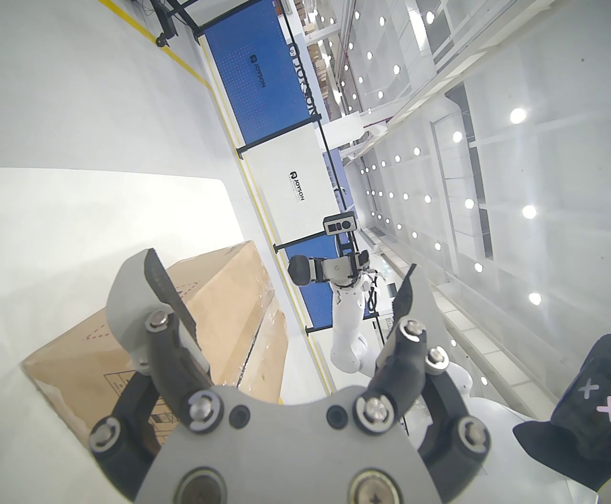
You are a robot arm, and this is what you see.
How far off is pixel (53, 394) from whoever took this picture, in meters? Roughly is fine. Approx. 0.2 meters
Could you check which is nearer to the camera, pixel (126, 85) or pixel (77, 35)? Pixel (77, 35)
Which one is farther, camera-wise: pixel (62, 269) or pixel (534, 254)? Pixel (534, 254)
